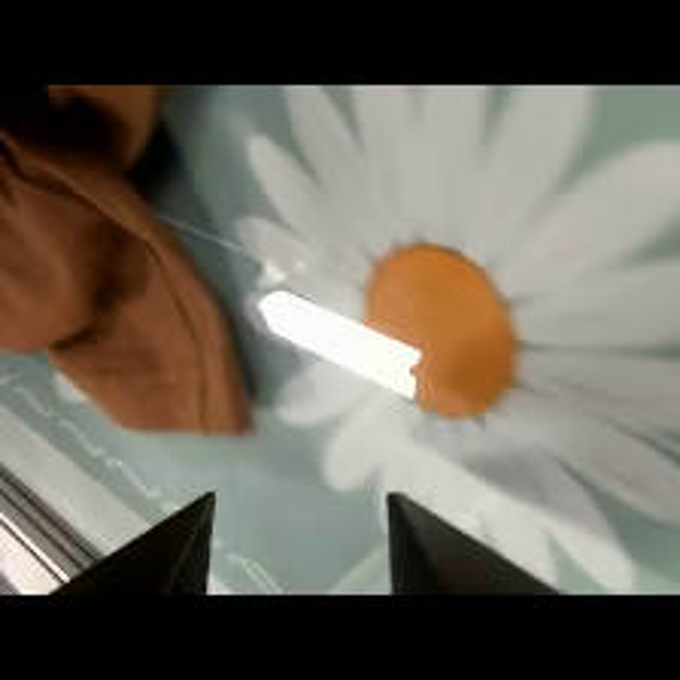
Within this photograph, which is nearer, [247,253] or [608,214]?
[608,214]

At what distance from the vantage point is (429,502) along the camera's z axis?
0.572ft

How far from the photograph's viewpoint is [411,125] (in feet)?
0.44

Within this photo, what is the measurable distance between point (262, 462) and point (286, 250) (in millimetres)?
76

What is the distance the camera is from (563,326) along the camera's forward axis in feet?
0.42

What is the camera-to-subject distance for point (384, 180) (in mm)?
142

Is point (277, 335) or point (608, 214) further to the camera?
point (277, 335)

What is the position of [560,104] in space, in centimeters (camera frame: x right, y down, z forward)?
(4.3, -4.4, 11.4)

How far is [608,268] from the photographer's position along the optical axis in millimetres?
119

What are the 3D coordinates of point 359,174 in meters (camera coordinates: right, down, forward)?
(0.013, -0.043, 0.146)

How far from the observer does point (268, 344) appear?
19.2cm

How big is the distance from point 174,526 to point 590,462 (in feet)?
0.31

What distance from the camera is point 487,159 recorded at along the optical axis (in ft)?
0.41

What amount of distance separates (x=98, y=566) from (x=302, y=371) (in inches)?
2.89

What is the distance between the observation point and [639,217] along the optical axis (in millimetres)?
112

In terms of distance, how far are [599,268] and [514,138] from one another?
2.7 cm

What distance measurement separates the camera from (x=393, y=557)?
18.8cm

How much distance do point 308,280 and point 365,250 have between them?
21 millimetres

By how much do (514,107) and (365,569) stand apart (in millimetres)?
136

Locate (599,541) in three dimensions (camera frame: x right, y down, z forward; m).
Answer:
(0.063, 0.034, 0.144)

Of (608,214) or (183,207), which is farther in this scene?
(183,207)
